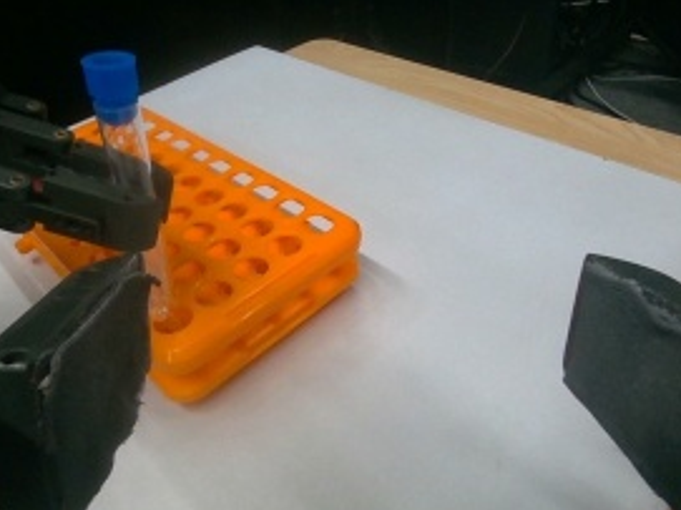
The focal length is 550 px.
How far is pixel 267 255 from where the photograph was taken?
26.9 cm

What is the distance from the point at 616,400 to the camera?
0.085 m

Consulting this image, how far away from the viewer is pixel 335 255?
0.895 feet

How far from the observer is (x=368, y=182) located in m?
0.397

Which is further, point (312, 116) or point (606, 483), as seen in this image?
point (312, 116)

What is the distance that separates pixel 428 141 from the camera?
1.419ft

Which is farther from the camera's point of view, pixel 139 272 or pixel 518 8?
pixel 518 8

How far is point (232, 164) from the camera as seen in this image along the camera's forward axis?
336 millimetres

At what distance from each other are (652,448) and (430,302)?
22.6cm

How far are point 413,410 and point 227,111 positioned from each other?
0.349 m

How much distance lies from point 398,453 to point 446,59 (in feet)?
4.886

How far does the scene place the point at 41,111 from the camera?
0.700ft

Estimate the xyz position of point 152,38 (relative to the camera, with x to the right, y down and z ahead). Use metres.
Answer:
(-0.417, -0.478, 1.177)

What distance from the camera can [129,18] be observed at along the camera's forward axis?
3.644ft

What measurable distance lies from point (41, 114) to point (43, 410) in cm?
19.2

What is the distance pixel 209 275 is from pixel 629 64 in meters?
2.043

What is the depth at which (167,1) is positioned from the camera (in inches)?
46.42

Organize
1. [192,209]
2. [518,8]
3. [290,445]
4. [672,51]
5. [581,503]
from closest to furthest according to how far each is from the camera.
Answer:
[581,503]
[290,445]
[192,209]
[518,8]
[672,51]

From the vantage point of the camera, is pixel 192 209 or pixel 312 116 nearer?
pixel 192 209

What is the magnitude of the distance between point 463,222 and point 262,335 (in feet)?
0.518

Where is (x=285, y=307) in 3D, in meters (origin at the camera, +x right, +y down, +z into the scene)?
(-0.028, 0.027, 0.275)

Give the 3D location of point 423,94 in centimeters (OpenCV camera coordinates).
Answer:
(7.9, -15.6, 53.7)

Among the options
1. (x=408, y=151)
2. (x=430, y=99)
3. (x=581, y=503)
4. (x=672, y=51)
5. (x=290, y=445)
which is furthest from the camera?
(x=672, y=51)
